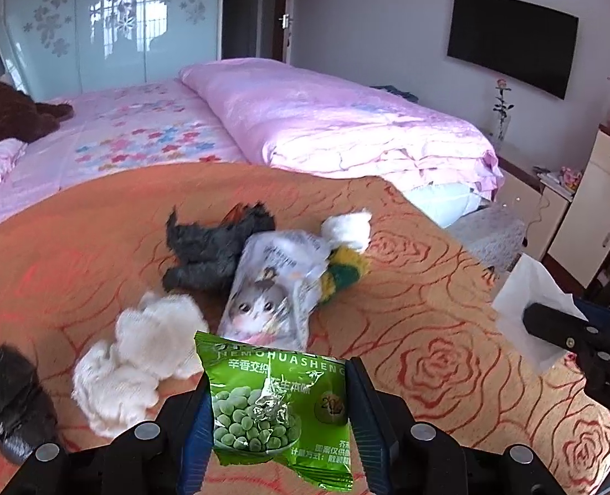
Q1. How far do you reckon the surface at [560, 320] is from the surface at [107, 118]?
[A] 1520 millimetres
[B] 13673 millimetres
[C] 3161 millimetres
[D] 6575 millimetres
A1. A

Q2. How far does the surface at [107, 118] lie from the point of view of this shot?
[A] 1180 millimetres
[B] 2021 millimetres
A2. A

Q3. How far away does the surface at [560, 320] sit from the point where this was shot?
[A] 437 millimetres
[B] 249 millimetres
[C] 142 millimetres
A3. C

